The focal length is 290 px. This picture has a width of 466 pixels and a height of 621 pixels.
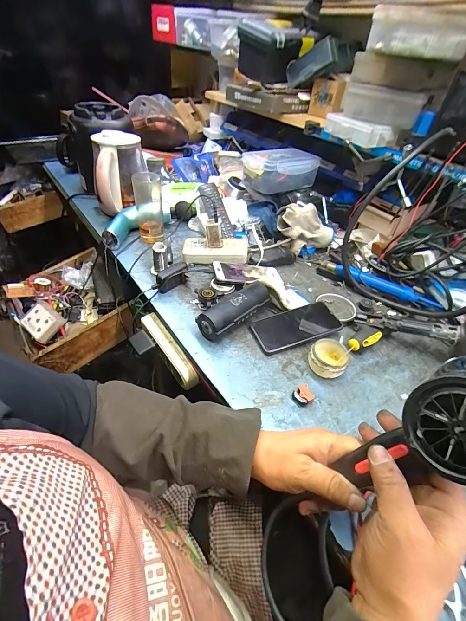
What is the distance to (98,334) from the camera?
0.70 meters

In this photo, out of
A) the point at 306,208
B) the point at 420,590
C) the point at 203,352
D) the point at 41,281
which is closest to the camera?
the point at 420,590

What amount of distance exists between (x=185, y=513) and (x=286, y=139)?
1.01m

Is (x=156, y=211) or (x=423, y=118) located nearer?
(x=423, y=118)

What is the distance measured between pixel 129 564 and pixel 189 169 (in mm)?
992

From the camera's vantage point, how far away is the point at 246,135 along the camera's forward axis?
112.9cm

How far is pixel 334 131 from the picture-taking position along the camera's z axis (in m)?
0.69

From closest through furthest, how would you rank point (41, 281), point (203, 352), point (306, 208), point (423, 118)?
point (203, 352) < point (423, 118) < point (306, 208) < point (41, 281)

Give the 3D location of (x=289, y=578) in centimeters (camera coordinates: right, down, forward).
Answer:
(7.4, 34.7, 38.1)

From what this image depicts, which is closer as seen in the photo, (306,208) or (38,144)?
(306,208)

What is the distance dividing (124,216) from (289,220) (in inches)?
16.85

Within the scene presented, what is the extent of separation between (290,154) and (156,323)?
0.65 m

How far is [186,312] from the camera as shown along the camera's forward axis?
1.901 feet

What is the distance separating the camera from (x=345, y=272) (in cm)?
67.7

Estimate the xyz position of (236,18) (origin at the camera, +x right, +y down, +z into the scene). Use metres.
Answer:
(0.010, -0.818, 0.825)

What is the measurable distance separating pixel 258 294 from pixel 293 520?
36.7cm

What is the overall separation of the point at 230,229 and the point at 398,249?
409mm

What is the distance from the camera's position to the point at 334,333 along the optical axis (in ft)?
1.84

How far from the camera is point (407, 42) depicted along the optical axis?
490 mm

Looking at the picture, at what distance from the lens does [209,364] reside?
0.49m

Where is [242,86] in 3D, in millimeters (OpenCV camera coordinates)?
(30, -669, 879)

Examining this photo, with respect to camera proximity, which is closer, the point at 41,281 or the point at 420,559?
the point at 420,559

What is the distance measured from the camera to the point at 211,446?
32.8 cm
